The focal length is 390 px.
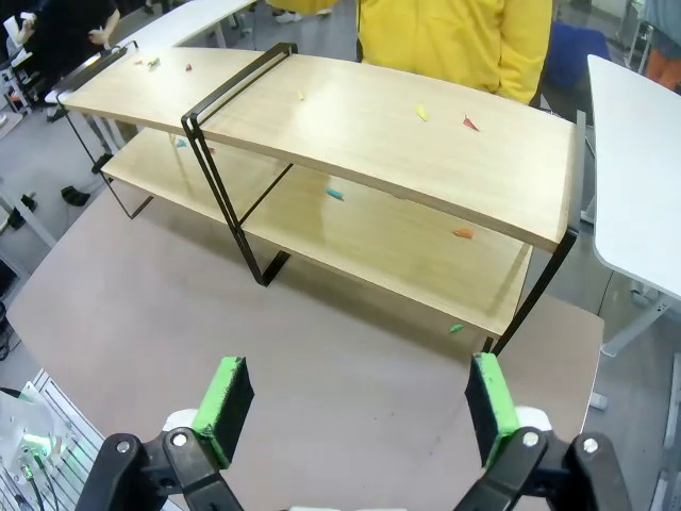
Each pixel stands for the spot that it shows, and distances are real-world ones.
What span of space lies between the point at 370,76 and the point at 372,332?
1.464 ft

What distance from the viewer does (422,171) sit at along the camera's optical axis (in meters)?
0.43

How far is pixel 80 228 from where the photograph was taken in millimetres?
1068

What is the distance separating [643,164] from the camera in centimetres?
78.3

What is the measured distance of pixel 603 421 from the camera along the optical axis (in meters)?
1.09

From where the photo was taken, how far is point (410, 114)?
49.6 centimetres

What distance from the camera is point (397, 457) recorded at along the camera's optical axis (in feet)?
1.83

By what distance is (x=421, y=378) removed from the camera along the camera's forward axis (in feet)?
2.05

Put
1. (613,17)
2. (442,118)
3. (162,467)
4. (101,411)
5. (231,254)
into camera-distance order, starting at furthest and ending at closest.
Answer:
1. (613,17)
2. (231,254)
3. (101,411)
4. (442,118)
5. (162,467)

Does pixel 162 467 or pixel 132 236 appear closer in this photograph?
pixel 162 467

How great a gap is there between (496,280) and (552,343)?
21.0 centimetres

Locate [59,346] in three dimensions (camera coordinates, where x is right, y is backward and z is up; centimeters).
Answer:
(-68.0, -77.6, -19.5)

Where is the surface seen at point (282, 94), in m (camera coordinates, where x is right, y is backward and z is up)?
(-0.083, -0.571, 0.275)

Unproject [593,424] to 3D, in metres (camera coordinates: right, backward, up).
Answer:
(0.923, -1.089, -0.559)

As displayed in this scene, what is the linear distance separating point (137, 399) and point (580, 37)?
7.786 ft

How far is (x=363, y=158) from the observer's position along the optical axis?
1.480 ft

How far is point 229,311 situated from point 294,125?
407 millimetres

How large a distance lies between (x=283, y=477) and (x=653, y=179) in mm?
1091

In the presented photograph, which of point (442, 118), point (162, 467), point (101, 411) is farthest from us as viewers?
point (101, 411)

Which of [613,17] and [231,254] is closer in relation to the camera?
[231,254]

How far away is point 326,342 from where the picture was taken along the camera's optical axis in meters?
0.70

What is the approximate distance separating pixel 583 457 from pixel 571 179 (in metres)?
0.42

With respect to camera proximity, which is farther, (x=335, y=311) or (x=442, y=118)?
(x=335, y=311)
